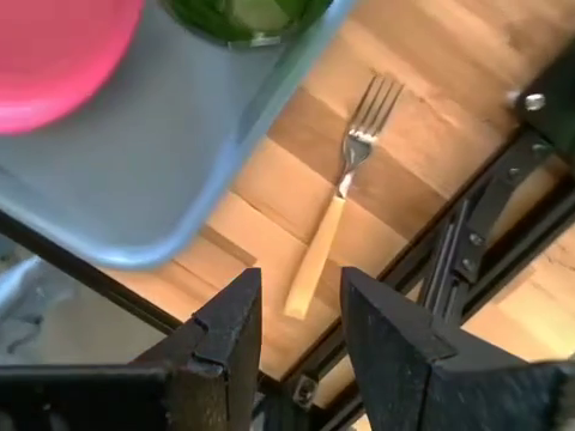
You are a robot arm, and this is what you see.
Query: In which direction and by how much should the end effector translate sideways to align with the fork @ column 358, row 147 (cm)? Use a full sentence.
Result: Compared with the fingertips, the fork @ column 358, row 147 sits off to the side by 5.7 cm right.
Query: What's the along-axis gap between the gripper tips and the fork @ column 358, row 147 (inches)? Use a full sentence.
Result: Projected onto the approach axis, the distance from the fingertips to the fork @ column 358, row 147 comes to 7.8 in.
